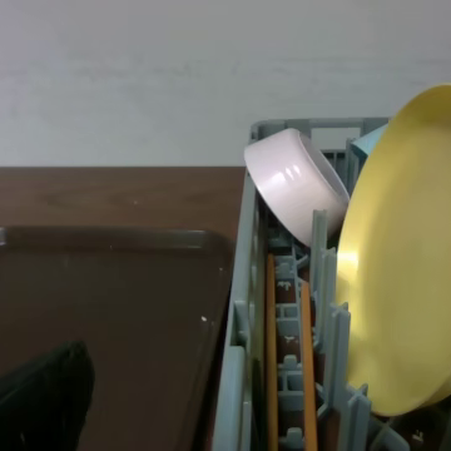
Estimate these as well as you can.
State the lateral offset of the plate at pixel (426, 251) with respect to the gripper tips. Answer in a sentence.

Laterally, the plate at pixel (426, 251) lies away from the gripper tips by 8.8 centimeters right.

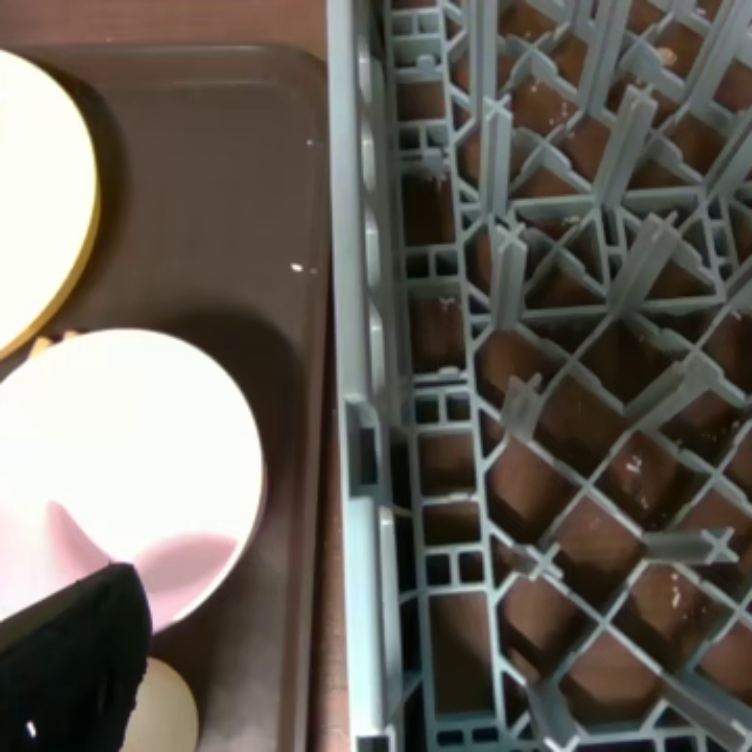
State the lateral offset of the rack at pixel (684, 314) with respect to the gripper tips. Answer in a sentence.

Laterally, the rack at pixel (684, 314) lies away from the gripper tips by 9.7 centimeters right.

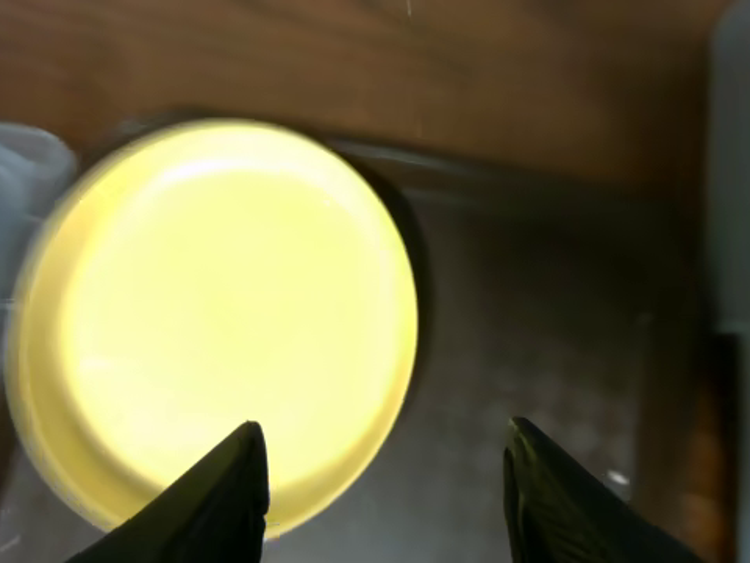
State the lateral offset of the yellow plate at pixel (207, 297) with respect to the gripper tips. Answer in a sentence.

Laterally, the yellow plate at pixel (207, 297) lies away from the gripper tips by 8.2 centimeters left.

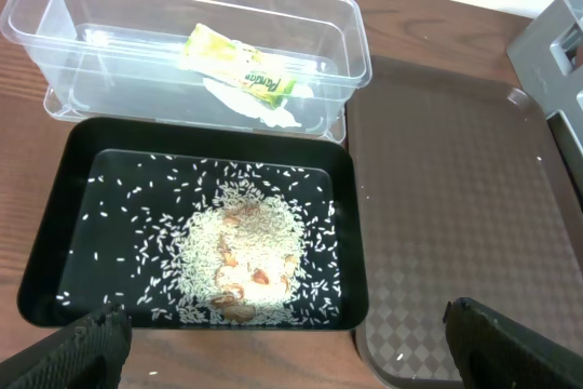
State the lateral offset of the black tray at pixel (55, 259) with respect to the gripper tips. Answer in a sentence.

Laterally, the black tray at pixel (55, 259) lies away from the gripper tips by 19.0 centimeters left.

